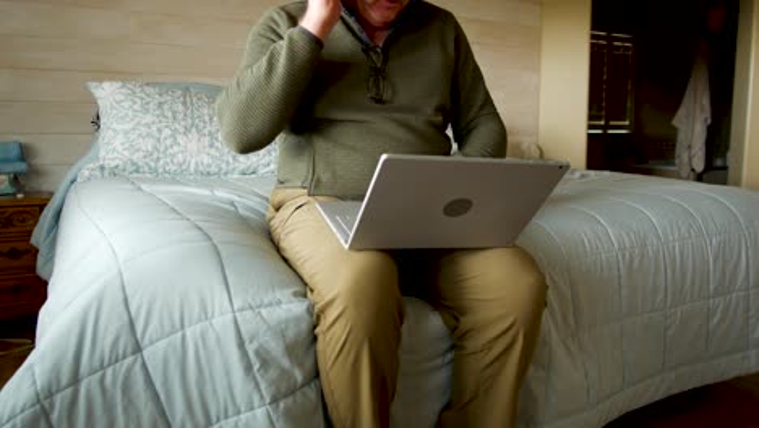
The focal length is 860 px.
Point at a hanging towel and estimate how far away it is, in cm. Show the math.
Location: (693, 122)
Opposite edges: (686, 177), (701, 55)
Apparent size = sqrt((701 - 686)^2 + (177 - 55)^2) = 123 px
Physical size ≈ 67.0 cm
Depth = focal length * physical size / apparent size = 860 * 67.0 / 123 = 468.5 cm
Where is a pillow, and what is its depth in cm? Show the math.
Location: (166, 133)
Opposite edges: (99, 117), (276, 158)
Apparent size = sqrt((276 - 99)^2 + (158 - 117)^2) = 182 px
Physical size ≈ 51.2 cm
Depth = focal length * physical size / apparent size = 860 * 51.2 / 182 = 241.9 cm
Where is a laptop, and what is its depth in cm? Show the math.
Location: (443, 203)
Opposite edges: (326, 219), (566, 171)
Apparent size = sqrt((566 - 326)^2 + (219 - 171)^2) = 245 px
Physical size ≈ 37.6 cm
Depth = focal length * physical size / apparent size = 860 * 37.6 / 245 = 132.0 cm
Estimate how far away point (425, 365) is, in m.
1.442
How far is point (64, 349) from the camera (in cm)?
117.3
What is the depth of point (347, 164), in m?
1.599
